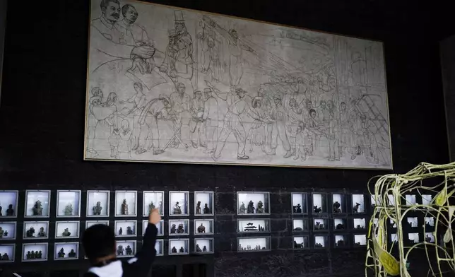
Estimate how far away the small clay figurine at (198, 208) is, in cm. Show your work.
Endpoints: (198, 201), (198, 214)
Real size ≈ 27.6 cm
Apparent size = 214 − 201 = 13 px
Focal length ≈ 450 px
Distance = focal length × real size / apparent size = 450 × 27.6 / 13 = 955.4 cm
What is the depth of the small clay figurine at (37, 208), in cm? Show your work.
Endpoints: (38, 199), (38, 215)
Real size ≈ 28.9 cm
Apparent size = 215 − 199 = 16 px
Distance = focal length × real size / apparent size = 450 × 28.9 / 16 = 812.8 cm
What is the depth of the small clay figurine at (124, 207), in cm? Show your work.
Endpoints: (123, 198), (124, 215)
Real size ≈ 32.1 cm
Apparent size = √((124 − 123)² + (215 − 198)²) = 17 px
Distance = focal length × real size / apparent size = 450 × 32.1 / 17 = 849.7 cm
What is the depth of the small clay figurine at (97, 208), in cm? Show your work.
Endpoints: (97, 201), (97, 215)
Real size ≈ 26.7 cm
Apparent size = 215 − 201 = 14 px
Distance = focal length × real size / apparent size = 450 × 26.7 / 14 = 858.2 cm
